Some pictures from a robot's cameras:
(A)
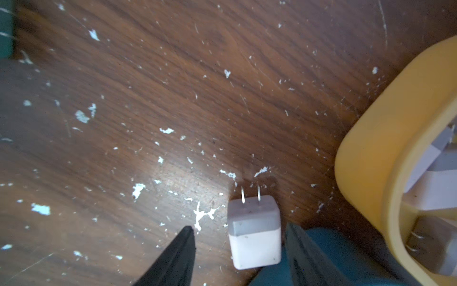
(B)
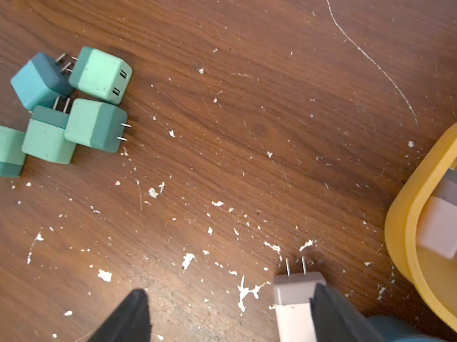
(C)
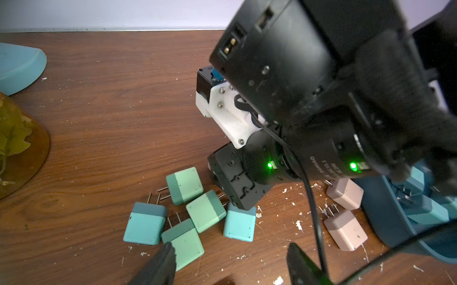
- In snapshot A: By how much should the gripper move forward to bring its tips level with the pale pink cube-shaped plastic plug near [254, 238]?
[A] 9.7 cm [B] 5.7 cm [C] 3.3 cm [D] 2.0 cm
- D
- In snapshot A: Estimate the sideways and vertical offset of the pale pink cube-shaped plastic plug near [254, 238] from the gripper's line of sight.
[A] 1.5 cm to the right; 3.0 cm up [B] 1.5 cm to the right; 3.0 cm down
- B
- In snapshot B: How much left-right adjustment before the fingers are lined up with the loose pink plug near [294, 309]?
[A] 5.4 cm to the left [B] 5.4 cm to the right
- B
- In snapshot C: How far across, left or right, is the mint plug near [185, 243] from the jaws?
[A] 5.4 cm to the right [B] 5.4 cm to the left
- B
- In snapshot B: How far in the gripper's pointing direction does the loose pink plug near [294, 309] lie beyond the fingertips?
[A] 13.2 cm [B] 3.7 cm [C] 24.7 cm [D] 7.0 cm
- D
